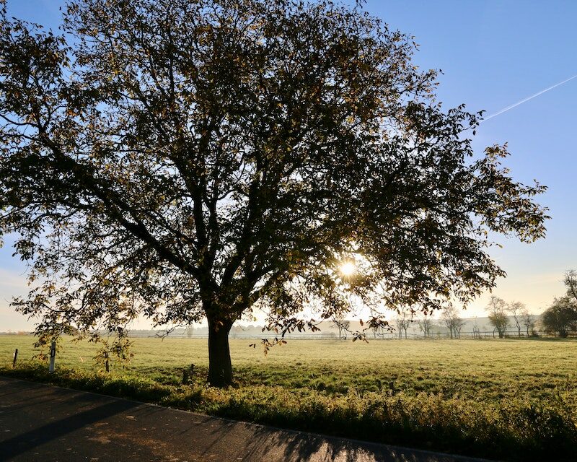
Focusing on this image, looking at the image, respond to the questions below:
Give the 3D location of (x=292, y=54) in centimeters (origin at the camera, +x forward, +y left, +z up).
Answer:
(1245, -14, 603)

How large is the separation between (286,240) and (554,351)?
45.2 m

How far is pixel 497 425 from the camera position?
709 centimetres

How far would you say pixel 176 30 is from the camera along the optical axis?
13.6 metres

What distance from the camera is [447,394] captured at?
18.6 m

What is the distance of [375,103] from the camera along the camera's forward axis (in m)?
13.2

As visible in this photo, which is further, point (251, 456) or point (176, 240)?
point (176, 240)

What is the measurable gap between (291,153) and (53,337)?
10.9 m

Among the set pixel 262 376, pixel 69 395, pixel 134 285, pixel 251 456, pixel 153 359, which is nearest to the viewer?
pixel 251 456

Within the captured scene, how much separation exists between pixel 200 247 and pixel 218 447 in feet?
24.4

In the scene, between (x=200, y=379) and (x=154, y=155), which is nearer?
(x=154, y=155)

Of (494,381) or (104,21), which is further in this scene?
(494,381)

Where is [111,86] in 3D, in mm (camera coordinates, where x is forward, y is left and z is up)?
(12578, 6114, 4994)

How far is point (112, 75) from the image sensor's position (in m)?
13.8

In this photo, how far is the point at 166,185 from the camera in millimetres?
11664

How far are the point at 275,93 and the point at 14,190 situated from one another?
861cm

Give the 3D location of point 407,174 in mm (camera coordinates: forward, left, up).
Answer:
(11242, -3684, 1747)

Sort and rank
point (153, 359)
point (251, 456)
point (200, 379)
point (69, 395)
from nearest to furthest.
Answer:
point (251, 456), point (69, 395), point (200, 379), point (153, 359)

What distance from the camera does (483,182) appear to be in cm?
1228

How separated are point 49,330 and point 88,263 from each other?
2.72 meters

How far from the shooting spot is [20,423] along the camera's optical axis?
802cm

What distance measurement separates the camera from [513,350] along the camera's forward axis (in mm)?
43812

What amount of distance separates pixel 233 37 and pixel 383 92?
6073 mm
